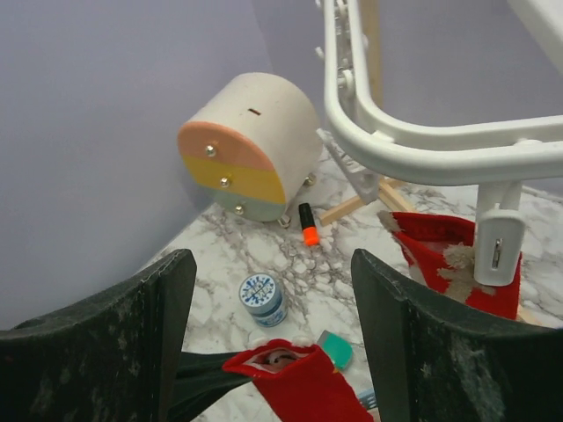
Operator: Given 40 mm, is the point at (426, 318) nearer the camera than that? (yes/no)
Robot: no
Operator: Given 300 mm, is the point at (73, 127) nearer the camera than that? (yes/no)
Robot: no
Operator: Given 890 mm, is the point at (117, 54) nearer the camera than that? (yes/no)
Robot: yes
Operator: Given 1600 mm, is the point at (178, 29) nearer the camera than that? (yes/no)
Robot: yes
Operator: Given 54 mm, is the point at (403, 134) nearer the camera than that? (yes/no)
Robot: no
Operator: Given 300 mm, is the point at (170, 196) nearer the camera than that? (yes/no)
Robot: no
